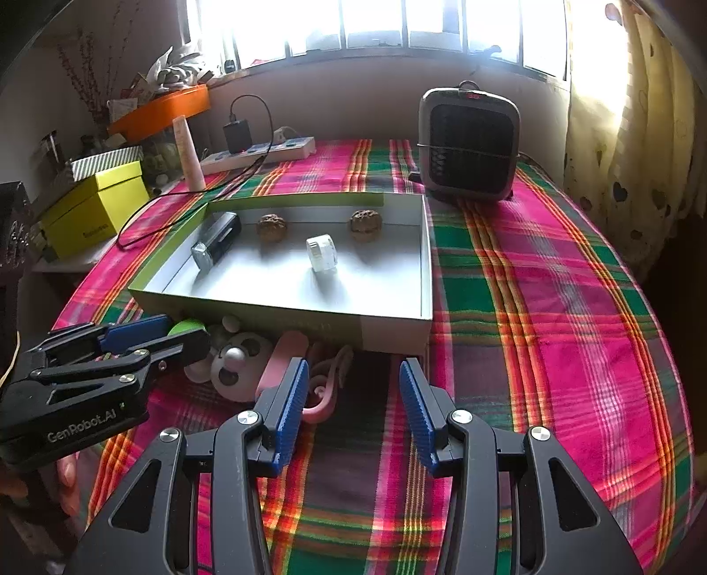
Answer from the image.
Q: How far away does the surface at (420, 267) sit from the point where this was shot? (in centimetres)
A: 21.4 cm
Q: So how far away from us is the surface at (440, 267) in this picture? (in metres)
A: 0.216 m
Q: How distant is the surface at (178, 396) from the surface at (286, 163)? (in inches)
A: 16.5 in
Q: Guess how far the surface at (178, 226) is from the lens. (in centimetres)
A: 31.8 cm
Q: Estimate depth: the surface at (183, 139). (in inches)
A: 13.1 in
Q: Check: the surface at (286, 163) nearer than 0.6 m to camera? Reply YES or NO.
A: YES
